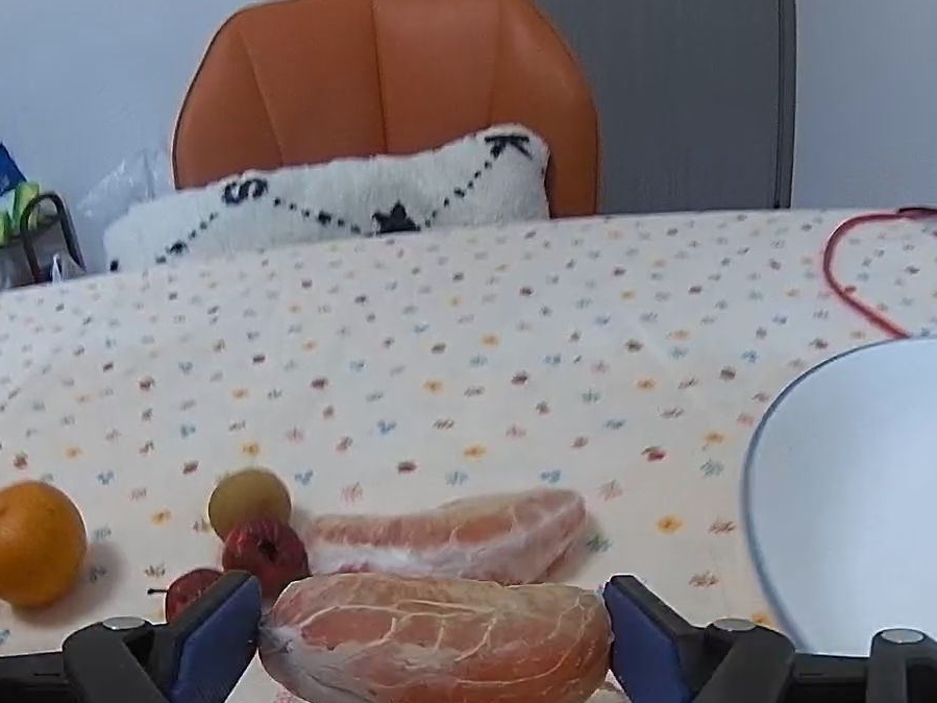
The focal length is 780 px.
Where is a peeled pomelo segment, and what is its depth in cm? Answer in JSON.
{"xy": [439, 652], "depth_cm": 11.1}
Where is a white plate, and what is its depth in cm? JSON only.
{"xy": [882, 462], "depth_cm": 22.8}
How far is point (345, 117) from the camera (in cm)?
86.6
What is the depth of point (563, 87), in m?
0.785
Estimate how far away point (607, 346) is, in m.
0.343
